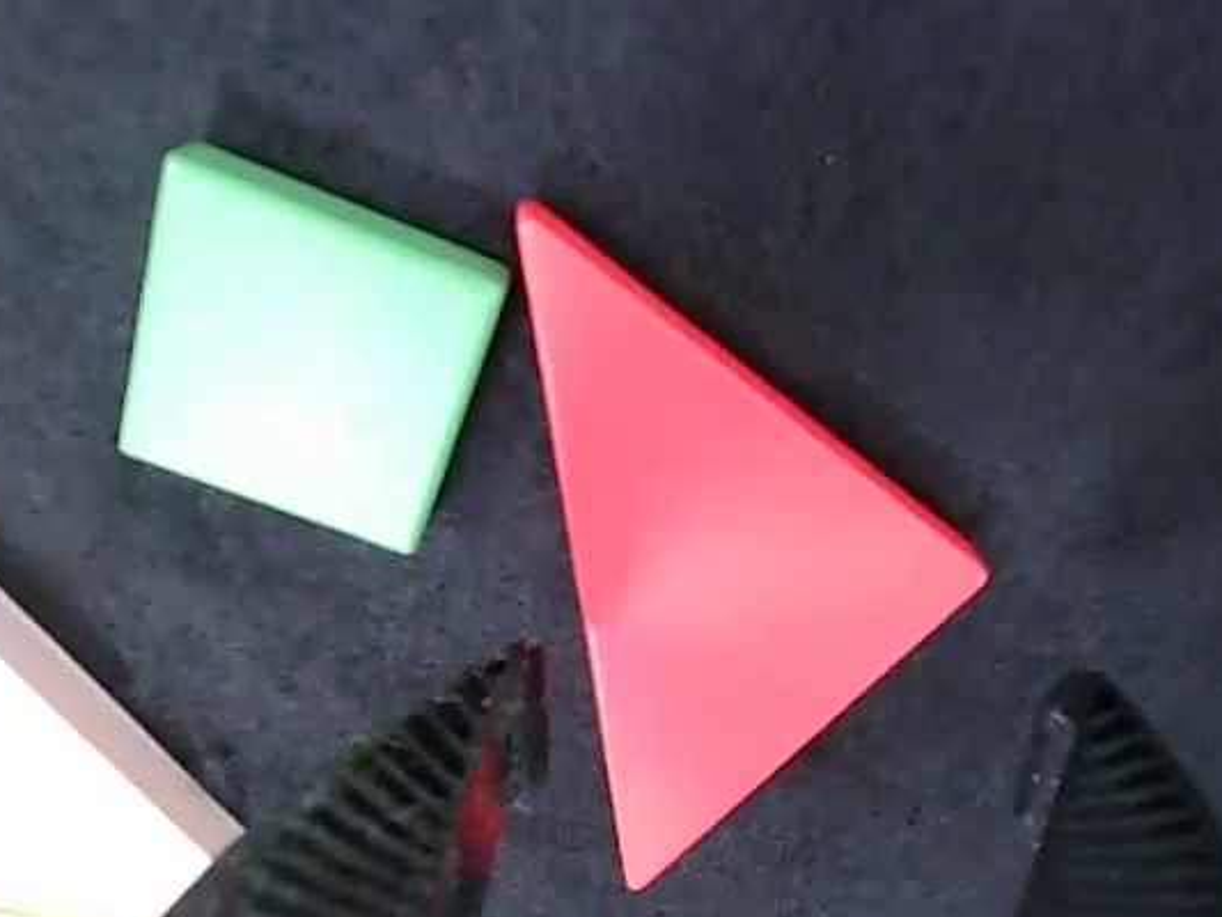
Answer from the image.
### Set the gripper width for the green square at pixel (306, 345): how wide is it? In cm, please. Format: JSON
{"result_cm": 3.7}

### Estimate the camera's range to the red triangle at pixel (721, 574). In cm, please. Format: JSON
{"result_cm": 13.1}

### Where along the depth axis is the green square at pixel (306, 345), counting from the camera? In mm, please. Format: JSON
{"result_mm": 114}

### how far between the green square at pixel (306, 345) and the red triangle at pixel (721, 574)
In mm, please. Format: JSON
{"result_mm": 56}

